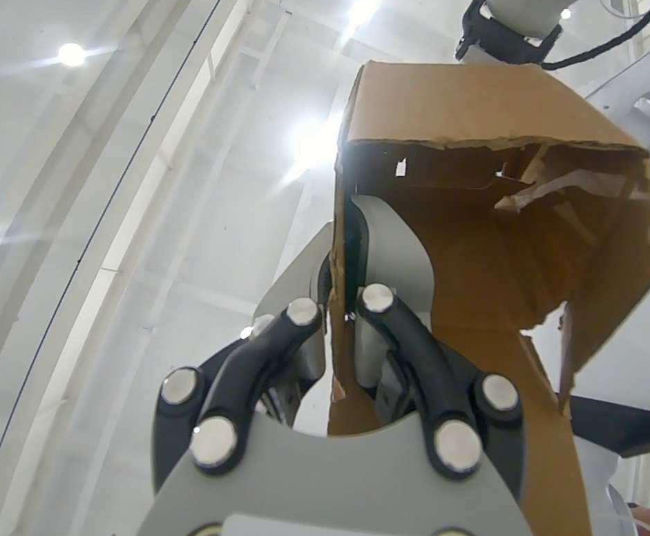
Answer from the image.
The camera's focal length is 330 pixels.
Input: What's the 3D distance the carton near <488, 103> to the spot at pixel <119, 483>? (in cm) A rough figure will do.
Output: 540 cm
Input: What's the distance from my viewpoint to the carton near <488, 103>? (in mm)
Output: 95 mm
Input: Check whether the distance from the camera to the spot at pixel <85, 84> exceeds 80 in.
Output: yes
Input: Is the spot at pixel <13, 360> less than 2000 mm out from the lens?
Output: no
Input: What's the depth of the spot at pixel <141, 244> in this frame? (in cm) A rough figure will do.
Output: 401 cm
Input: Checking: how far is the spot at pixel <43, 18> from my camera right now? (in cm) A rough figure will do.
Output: 305 cm
